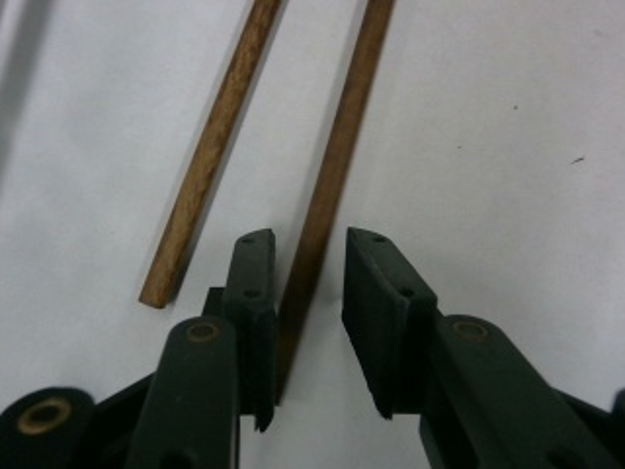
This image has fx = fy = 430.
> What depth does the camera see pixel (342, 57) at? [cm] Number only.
11.5
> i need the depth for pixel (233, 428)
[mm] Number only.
50
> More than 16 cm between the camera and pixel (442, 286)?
No
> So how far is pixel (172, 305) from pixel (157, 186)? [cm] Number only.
3.2
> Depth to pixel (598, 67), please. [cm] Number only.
12.4
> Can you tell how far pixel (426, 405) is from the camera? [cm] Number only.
7.4
